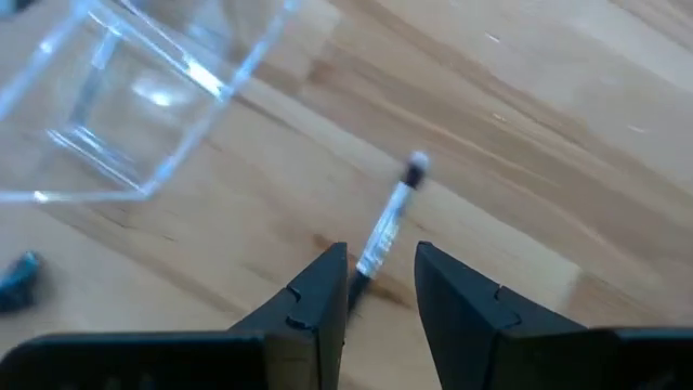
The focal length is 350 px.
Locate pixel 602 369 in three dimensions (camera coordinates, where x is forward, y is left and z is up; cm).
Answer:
(3.8, -2.7, -1.9)

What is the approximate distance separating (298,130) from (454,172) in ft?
0.228

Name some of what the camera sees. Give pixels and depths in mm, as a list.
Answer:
- silver-ferruled brush (387, 226): 151 mm

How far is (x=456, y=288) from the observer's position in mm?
75

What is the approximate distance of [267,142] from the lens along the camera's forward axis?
0.151m

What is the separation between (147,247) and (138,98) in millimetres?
65

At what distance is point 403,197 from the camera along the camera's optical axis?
5.95 inches

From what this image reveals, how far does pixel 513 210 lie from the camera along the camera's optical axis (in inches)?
5.94

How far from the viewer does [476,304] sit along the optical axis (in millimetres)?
67

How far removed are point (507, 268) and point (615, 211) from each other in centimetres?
5.3

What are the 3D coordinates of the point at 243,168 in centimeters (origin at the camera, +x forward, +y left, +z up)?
(15.1, 4.8, 1.2)

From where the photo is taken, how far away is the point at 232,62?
0.497ft

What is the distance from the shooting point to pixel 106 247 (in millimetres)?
151

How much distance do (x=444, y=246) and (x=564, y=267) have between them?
0.053m

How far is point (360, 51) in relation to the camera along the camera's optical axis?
5.96 inches
